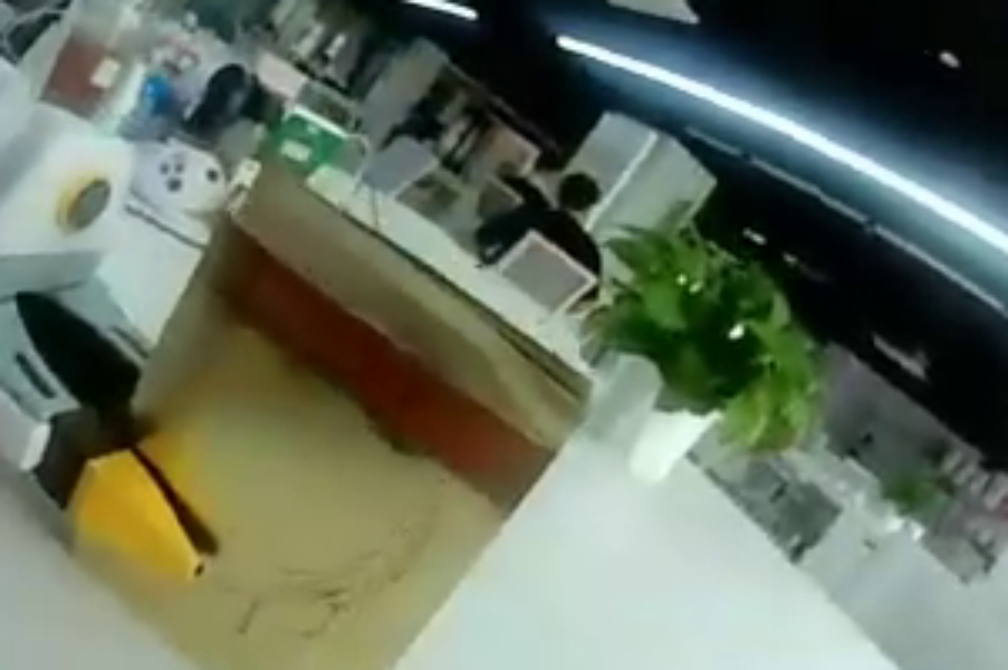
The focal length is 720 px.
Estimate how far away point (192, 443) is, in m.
0.215
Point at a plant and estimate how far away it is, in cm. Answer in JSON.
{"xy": [694, 306], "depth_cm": 83.3}
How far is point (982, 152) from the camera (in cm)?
300.3
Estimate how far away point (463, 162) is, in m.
5.589
